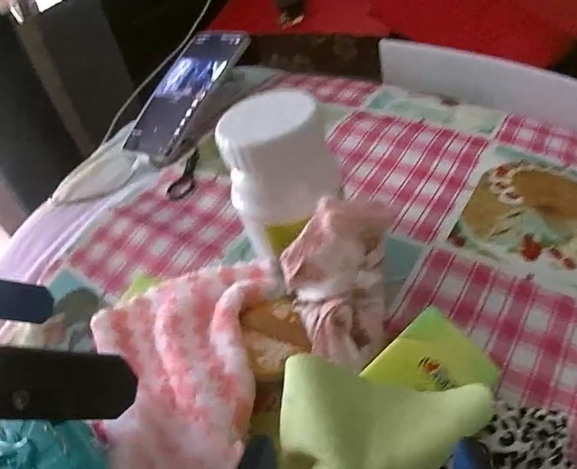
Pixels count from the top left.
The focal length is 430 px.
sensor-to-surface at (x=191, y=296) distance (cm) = 22.0
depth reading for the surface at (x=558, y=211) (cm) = 24.2
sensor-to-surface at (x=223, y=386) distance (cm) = 16.7
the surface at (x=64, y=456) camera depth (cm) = 11.3
